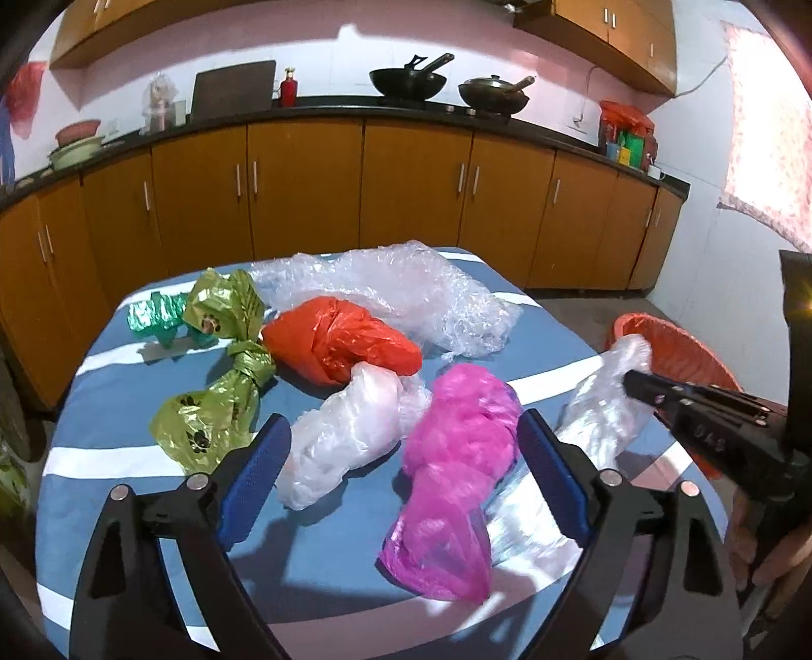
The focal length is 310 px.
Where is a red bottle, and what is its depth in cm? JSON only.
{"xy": [288, 88], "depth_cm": 101.5}
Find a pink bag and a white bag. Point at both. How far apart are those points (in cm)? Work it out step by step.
Pink bag: at (452, 457), depth ~ 12.5 cm
White bag: at (345, 437), depth ~ 15.8 cm
Gap across the image ~ 5.2 cm
Depth gap = 15.8 - 12.5 = 3.3 cm
Straight-line distance = sqrt(gap across the image**2 + depth gap**2) = sqrt(5.2**2 + 3.3**2) = 6.2 cm
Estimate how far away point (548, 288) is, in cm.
140.2
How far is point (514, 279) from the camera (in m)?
1.324
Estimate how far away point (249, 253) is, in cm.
98.8
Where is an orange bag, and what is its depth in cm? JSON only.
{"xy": [340, 340], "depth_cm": 20.2}
